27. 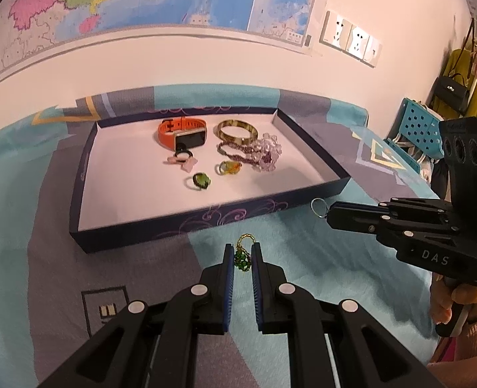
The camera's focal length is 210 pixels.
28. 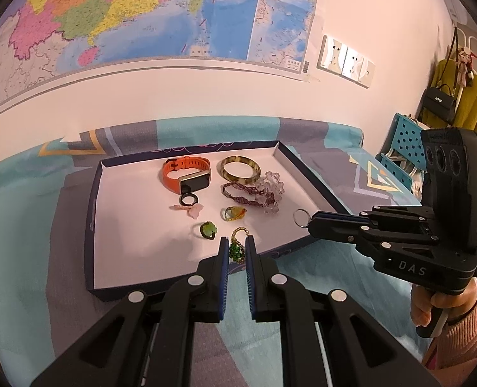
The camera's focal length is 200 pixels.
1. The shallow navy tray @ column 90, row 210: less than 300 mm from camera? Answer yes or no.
Yes
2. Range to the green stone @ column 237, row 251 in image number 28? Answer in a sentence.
It's roughly 127 mm from the lens.
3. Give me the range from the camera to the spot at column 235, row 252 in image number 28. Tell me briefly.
Roughly 126 mm from the viewpoint.
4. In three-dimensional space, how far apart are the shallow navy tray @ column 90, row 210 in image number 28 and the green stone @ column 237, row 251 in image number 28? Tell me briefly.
About 164 mm.
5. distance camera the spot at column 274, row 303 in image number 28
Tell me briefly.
69 mm, roughly.
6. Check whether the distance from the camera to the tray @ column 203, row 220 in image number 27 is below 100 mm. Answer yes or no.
No
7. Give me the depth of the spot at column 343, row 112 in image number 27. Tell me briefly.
About 499 mm from the camera.
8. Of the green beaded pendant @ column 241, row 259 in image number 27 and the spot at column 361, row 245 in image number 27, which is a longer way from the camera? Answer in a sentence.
The spot at column 361, row 245 in image number 27 is further.
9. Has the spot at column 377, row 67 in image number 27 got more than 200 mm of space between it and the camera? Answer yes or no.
Yes
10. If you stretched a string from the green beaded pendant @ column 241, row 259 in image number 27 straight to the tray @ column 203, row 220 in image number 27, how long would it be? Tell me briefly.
About 56 mm, straight-line.
